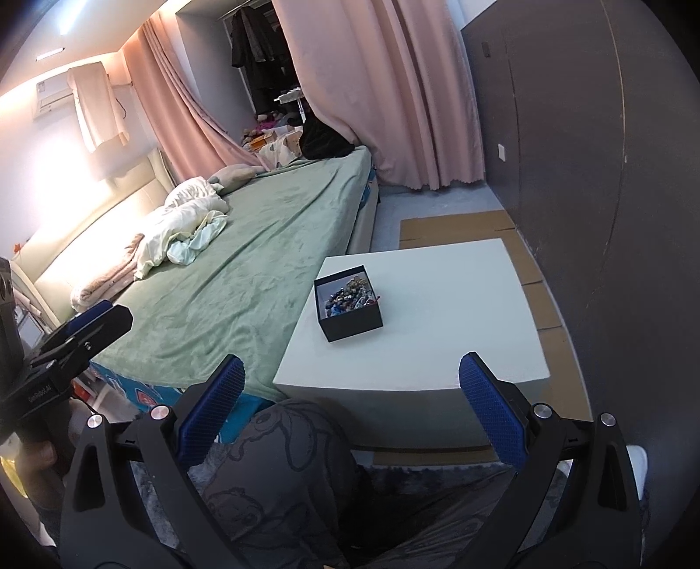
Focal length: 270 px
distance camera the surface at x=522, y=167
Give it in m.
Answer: About 1.013 meters
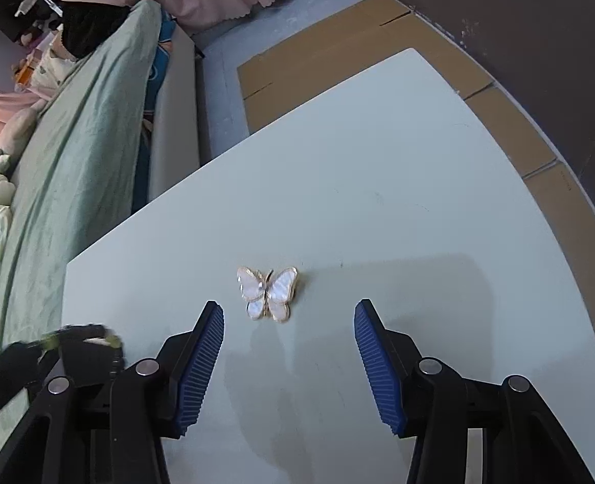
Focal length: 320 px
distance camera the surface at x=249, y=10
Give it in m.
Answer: About 1.201 meters
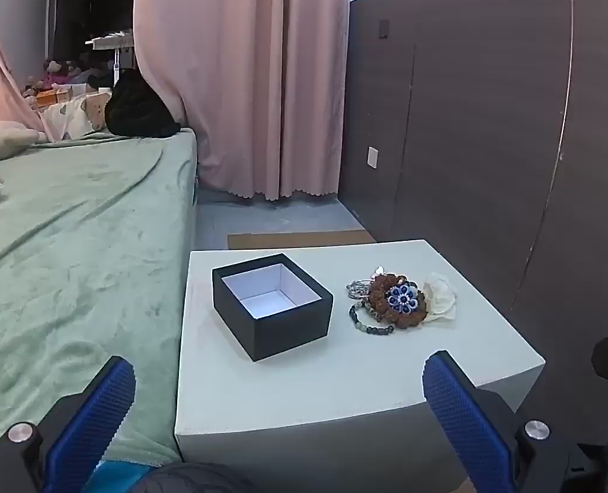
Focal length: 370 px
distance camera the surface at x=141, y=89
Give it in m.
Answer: About 1.549 meters
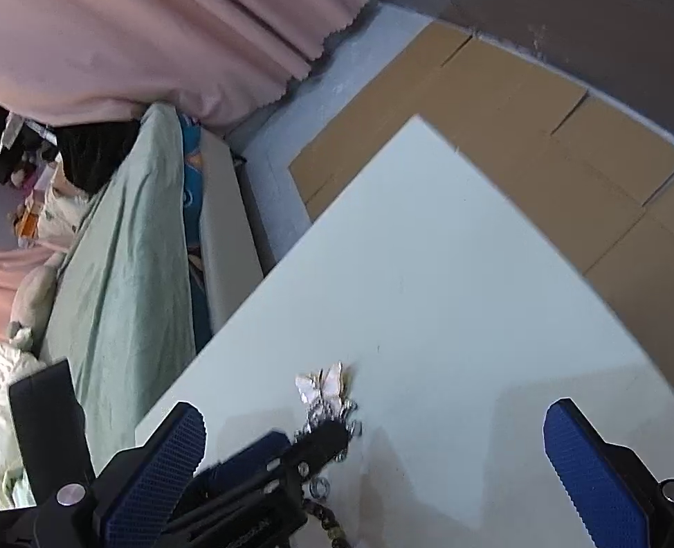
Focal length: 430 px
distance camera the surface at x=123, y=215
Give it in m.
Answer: About 0.938 meters
